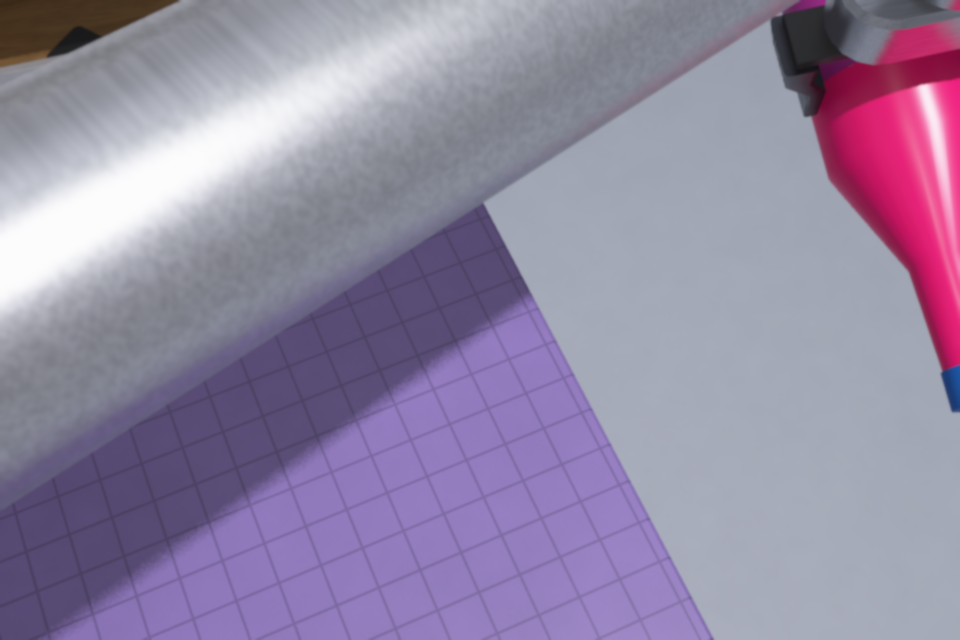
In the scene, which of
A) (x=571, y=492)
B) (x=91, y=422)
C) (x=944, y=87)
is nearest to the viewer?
(x=91, y=422)

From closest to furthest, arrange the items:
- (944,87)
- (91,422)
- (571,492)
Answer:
(91,422)
(944,87)
(571,492)

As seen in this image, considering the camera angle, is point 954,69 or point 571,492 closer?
point 954,69

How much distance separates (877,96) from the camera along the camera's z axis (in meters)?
0.530

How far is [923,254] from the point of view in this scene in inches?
20.99

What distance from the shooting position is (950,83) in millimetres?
525

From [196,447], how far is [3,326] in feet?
1.425

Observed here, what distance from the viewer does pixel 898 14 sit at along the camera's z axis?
1.508ft

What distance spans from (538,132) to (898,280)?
1.482 meters

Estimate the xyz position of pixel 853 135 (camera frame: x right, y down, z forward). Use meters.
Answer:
(0.161, -0.079, 0.537)

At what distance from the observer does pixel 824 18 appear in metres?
0.495

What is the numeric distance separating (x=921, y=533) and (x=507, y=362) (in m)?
0.996

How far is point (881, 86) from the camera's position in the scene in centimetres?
52.9

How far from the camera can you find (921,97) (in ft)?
1.715

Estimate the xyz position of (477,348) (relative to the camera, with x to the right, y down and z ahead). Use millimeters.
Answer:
(-1, 14, 609)

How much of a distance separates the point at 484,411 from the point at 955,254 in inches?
8.71

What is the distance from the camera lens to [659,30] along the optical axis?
0.725 feet

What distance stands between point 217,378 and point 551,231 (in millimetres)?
1066

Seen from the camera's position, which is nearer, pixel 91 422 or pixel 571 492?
pixel 91 422

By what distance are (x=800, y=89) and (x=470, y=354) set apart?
0.651ft

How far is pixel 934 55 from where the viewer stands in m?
0.527

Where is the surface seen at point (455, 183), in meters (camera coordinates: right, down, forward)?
(-0.004, -0.022, 0.203)
